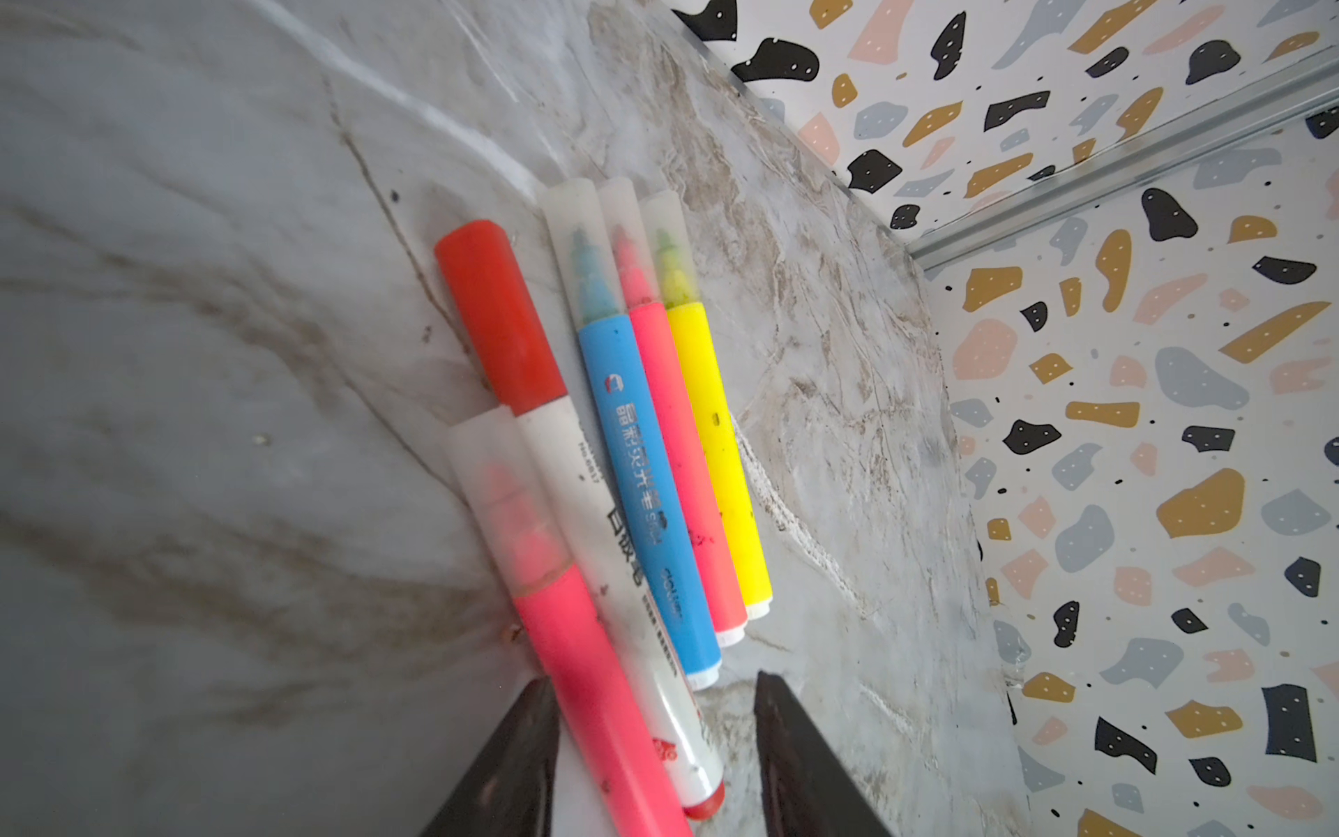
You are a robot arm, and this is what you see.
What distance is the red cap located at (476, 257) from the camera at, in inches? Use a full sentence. Along the camera's viewing axis, the red cap located at (476, 257) is 3.9 inches out.
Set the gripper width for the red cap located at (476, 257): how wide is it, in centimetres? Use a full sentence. The true width of the red cap located at (476, 257) is 1.5 centimetres.
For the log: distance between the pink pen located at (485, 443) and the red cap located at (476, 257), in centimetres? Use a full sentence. Between the pink pen located at (485, 443) and the red cap located at (476, 257), the distance is 3.7 centimetres.
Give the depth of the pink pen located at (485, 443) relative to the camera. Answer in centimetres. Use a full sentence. In this image, the depth of the pink pen located at (485, 443) is roughly 9.9 centimetres.
